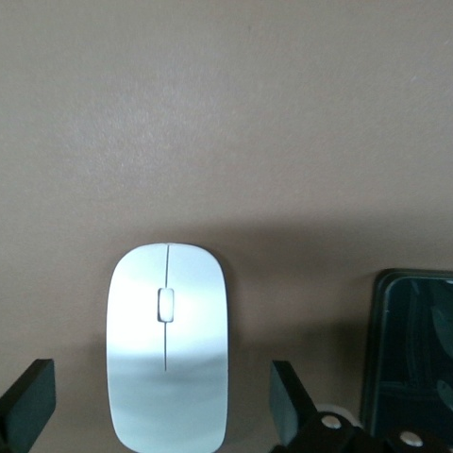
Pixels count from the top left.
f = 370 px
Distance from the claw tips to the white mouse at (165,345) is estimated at 1.0 cm.
